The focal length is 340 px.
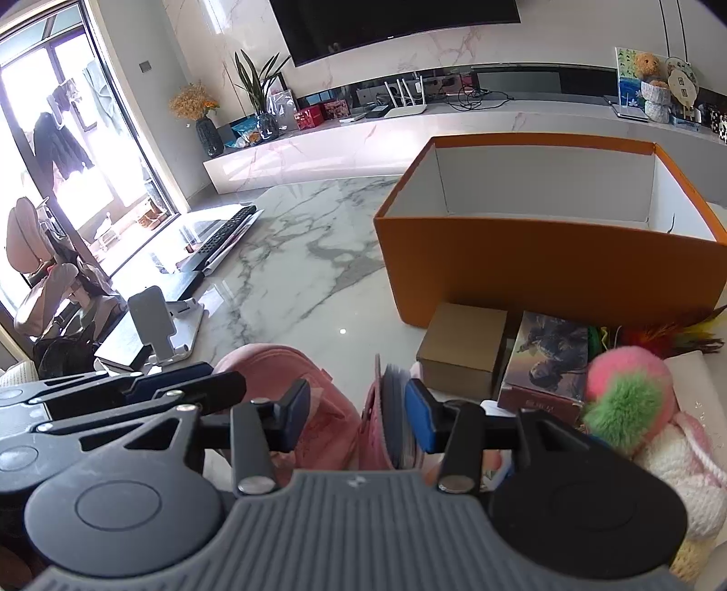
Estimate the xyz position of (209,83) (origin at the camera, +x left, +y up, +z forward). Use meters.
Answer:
(1.124, 1.667, 1.977)

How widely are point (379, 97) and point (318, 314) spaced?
1641 millimetres

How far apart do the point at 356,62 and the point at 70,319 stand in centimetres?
220.2

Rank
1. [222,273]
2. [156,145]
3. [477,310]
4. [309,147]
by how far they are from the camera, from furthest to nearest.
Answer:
1. [156,145]
2. [309,147]
3. [222,273]
4. [477,310]

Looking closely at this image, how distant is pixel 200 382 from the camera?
149mm

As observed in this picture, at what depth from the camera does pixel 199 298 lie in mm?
499

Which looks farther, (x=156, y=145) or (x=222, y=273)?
(x=156, y=145)

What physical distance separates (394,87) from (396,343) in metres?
1.640

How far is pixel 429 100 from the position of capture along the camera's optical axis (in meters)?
1.455

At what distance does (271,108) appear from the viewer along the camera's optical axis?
1.877 m

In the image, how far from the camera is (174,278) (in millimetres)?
553

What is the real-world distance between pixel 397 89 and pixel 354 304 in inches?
61.98

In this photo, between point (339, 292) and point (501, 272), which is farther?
point (339, 292)

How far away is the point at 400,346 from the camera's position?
318 mm

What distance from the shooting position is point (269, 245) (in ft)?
1.813

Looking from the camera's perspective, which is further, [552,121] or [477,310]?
[552,121]

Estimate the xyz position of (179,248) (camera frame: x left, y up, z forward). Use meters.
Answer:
(1.198, 0.379, 2.023)

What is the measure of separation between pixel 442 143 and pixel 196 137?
2.617m

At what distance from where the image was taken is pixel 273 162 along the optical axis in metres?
1.972

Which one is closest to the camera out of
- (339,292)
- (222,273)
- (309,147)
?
(339,292)

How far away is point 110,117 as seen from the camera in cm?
200.6

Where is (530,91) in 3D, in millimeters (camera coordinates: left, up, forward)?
(-807, 1015, 1225)

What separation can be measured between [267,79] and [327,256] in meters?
1.898
